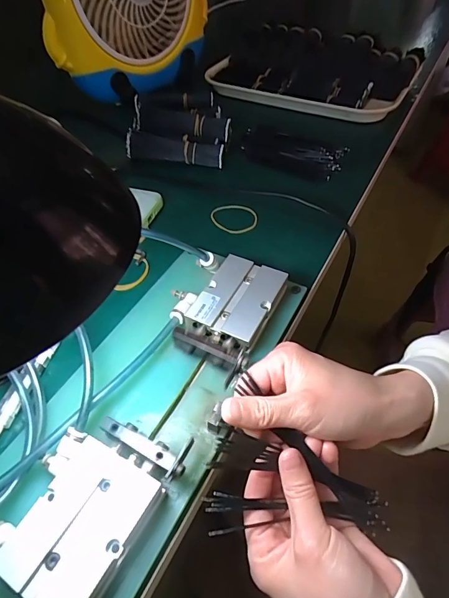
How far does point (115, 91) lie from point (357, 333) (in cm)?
82.2

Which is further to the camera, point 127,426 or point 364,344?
point 364,344

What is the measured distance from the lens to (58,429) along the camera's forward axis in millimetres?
234

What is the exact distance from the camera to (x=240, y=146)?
0.47 metres

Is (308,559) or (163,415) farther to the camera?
(163,415)

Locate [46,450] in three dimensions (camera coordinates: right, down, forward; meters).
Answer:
(-0.108, 0.093, 0.229)

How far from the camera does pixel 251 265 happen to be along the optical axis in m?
0.31

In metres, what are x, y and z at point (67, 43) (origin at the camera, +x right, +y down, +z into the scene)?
(-0.208, -0.339, 0.496)

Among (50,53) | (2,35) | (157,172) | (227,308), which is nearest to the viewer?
(227,308)

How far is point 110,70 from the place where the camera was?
20.87 inches

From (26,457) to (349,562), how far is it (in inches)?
7.52

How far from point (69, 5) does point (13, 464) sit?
1.743 ft

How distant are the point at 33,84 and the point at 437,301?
802 millimetres

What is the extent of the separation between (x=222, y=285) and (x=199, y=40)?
20.28 inches

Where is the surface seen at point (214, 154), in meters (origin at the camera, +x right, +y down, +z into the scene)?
(-0.012, -0.175, 0.452)

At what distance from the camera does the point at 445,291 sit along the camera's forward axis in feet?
2.42

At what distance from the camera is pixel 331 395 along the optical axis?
22.6cm

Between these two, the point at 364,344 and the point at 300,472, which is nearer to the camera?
the point at 300,472

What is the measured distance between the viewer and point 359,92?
545 millimetres

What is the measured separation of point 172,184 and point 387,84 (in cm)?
35.8

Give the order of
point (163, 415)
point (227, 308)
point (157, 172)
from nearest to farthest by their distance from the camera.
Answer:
point (163, 415) → point (227, 308) → point (157, 172)

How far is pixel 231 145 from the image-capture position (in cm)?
47.3

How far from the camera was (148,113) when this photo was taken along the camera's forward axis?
0.47 m
